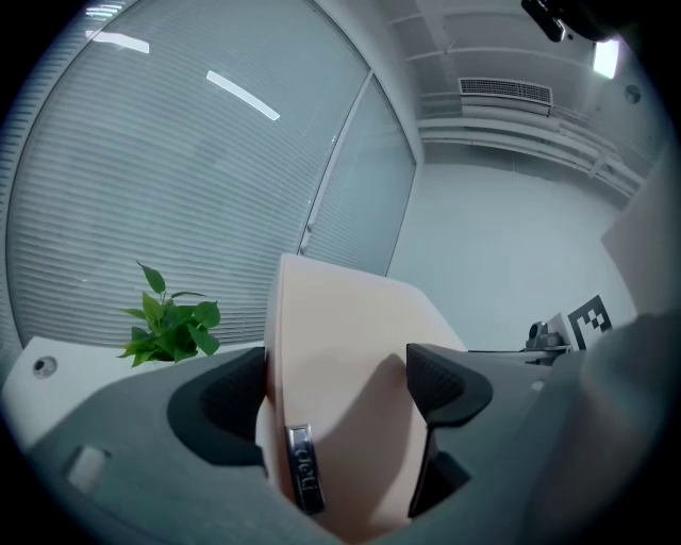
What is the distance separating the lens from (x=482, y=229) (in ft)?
4.076

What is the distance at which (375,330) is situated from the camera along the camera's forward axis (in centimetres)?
11.2

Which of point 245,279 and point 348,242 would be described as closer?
point 245,279

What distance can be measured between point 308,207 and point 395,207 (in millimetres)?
953

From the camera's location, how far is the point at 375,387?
0.083 m

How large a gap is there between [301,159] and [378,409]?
2.476 ft

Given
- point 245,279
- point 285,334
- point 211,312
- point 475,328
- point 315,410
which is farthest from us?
point 475,328

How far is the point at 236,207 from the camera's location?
0.457 metres

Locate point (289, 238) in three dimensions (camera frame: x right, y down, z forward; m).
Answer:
(-0.210, -0.135, 0.656)

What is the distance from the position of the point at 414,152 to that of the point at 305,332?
1.931 m

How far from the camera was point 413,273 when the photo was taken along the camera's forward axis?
1.487 meters

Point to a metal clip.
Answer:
(300, 480)

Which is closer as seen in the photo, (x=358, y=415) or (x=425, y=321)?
(x=358, y=415)

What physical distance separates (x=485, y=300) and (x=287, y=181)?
179.2cm

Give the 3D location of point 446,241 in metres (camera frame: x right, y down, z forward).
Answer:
(1.046, -0.291, 1.389)

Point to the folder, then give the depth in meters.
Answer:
(342, 342), 0.098 meters

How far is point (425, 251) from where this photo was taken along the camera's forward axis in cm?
146.0

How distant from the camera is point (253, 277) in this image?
0.580 m

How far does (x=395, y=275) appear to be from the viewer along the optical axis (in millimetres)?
1553
